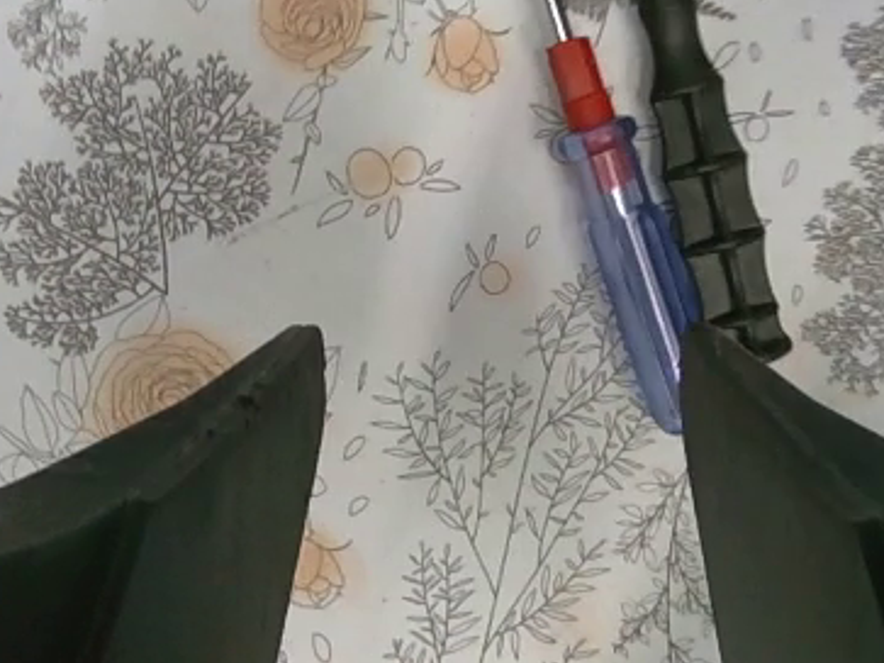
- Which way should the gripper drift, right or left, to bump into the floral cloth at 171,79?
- left
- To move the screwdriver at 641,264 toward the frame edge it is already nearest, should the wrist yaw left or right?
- left
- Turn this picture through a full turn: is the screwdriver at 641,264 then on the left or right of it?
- right
